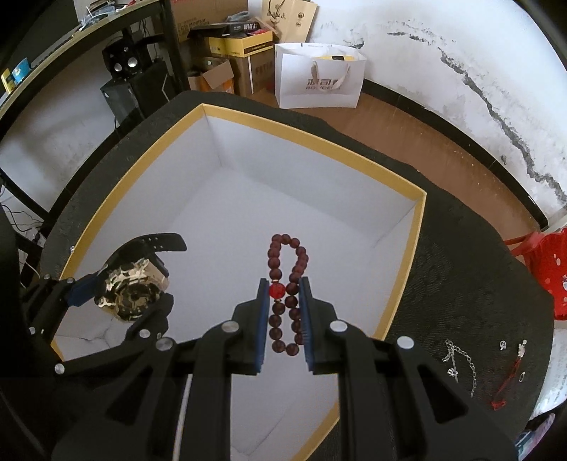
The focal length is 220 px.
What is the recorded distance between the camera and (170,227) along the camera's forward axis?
0.248 metres

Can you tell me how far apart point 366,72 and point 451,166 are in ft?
2.541

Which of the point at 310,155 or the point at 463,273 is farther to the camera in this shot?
the point at 463,273

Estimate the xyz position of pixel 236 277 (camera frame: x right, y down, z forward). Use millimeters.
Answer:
(-52, 48, 226)

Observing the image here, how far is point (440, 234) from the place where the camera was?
255 millimetres

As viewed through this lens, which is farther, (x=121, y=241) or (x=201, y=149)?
(x=201, y=149)

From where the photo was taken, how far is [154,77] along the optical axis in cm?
62.5

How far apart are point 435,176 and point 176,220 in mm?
1149

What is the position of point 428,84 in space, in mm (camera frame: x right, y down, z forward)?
(850, -876, 846)

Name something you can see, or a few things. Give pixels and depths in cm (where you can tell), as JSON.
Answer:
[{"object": "silver chain", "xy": [471, 365]}, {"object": "white bag", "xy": [319, 76], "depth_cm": 83.0}, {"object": "red cord", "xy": [506, 383]}, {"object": "dark table", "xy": [460, 283], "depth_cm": 22.5}, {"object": "red stool", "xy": [545, 270]}, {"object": "dark red bead bracelet", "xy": [284, 276]}]

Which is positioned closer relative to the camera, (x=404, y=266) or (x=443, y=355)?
(x=404, y=266)

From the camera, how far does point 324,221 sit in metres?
0.253

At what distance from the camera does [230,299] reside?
0.710 ft

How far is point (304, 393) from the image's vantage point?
177 mm

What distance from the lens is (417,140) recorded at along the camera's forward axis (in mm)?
994

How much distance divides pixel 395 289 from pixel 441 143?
138.1 cm

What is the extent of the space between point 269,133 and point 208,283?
0.548ft

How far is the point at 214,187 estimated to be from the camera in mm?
272
